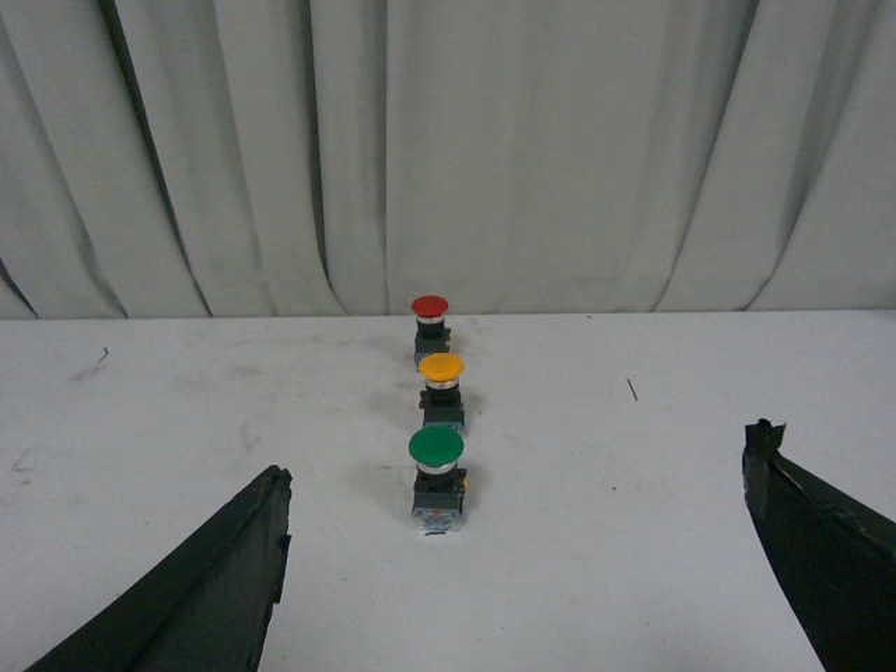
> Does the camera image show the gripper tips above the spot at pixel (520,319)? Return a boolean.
false
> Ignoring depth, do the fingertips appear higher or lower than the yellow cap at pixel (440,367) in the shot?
lower
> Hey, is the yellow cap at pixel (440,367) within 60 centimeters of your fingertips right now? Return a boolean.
true
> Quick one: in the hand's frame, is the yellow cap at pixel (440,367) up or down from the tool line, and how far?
18.0 centimeters down
